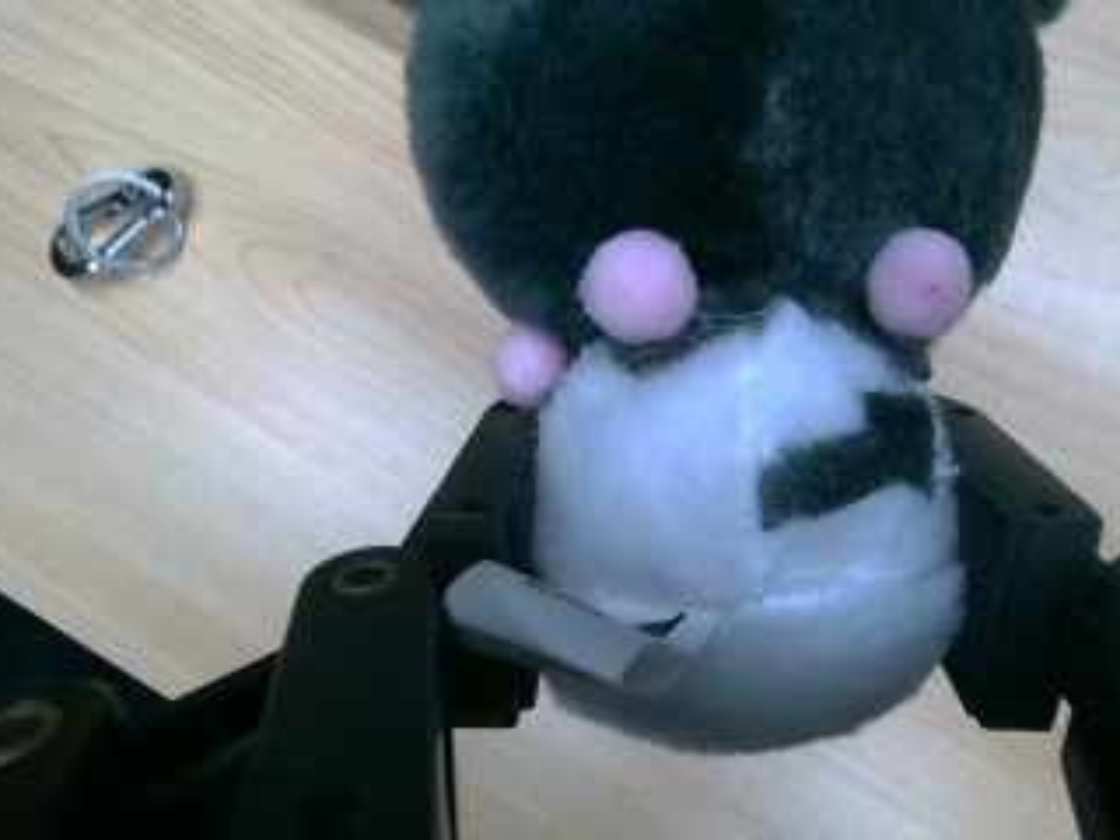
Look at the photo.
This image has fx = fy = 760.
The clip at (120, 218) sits 10 in from the camera.
